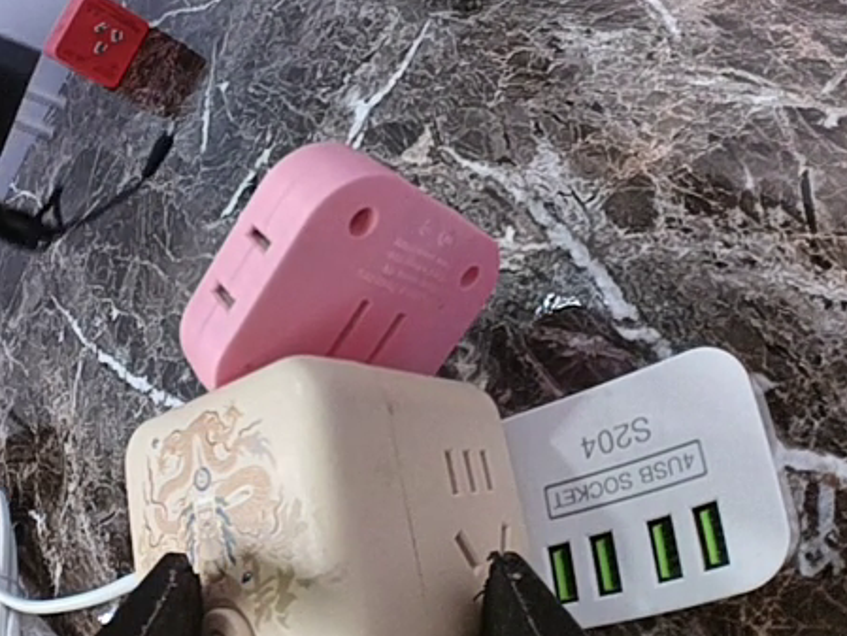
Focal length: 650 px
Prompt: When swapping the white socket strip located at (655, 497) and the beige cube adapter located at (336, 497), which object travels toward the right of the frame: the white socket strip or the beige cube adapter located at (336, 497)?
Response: the beige cube adapter

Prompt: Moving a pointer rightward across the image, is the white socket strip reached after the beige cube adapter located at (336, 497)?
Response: yes

